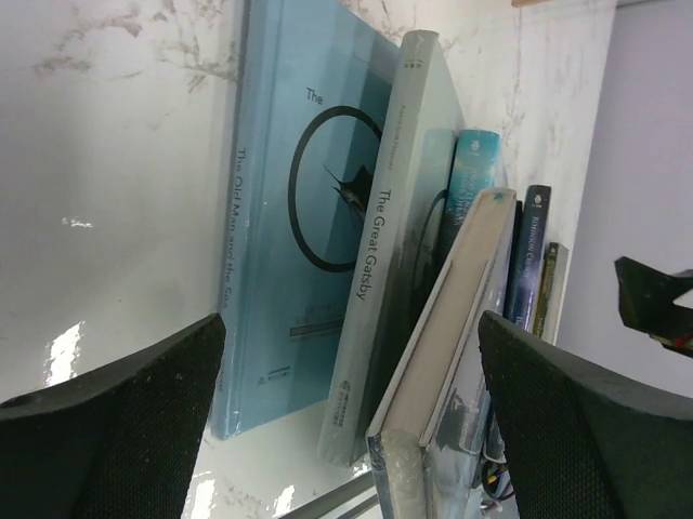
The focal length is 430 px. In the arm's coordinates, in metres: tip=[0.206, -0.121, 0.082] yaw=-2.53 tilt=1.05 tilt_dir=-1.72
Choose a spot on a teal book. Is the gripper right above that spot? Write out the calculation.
Teal book: at (318, 69)
Where the gripper would land: (235, 284)
Error right in the picture ≈ 0.052 m
Error up in the picture ≈ 0.098 m
Picture right, in the arm's axes = (cos(yaw), sin(yaw)) = (cos(-2.53), sin(-2.53)) = (-0.819, -0.574)
Picture up, in the arm's axes = (-sin(yaw), cos(yaw)) = (0.574, -0.819)
Move = error right × picture right + error up × picture up = 0.052 × (-0.819, -0.574) + 0.098 × (0.574, -0.819) = (0.014, -0.110) m
Goal = tip + move = (0.206, -0.121) + (0.014, -0.110) = (0.220, -0.231) m
Distance to move = √(0.014² + (-0.110)²) = 0.111 m
Lined up (within 0.02 m)? 0.111 ≥ 0.02, so no
